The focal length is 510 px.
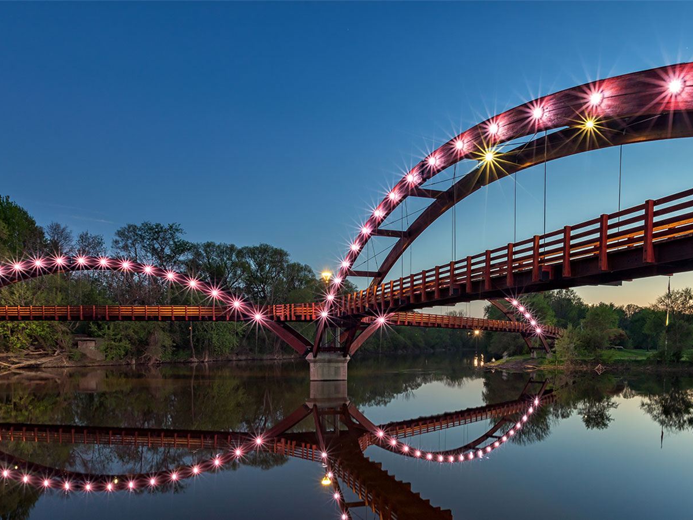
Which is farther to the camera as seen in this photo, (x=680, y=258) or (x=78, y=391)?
(x=78, y=391)

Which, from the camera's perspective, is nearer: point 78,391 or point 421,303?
point 421,303

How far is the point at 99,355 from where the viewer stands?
55.3 m

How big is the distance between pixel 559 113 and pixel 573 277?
5.48m

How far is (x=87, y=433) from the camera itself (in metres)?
19.4

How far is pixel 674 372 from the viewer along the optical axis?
37.6m

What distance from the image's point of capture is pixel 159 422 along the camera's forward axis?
2119cm

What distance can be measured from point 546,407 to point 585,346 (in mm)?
22143

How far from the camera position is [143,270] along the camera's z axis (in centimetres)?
4622

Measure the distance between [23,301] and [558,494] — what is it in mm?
53185

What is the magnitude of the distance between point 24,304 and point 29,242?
48.7 feet

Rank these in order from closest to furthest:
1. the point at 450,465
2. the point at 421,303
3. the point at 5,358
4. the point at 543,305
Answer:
the point at 450,465 → the point at 421,303 → the point at 5,358 → the point at 543,305

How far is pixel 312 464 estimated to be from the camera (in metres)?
14.3

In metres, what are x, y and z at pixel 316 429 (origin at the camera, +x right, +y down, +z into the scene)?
(-1.03, 6.31, 19.31)

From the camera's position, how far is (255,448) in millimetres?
16433

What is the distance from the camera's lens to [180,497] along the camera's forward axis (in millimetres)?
11828

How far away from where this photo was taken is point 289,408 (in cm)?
2467

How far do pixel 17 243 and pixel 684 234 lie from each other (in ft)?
225

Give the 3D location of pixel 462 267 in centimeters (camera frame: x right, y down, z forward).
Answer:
(456, 28, 1952)

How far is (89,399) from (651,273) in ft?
89.6

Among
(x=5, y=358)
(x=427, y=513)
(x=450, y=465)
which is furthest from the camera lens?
(x=5, y=358)

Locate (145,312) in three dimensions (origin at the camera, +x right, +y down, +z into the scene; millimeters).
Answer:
(-15382, 4066, 41892)

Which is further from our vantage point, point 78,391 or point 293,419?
point 78,391
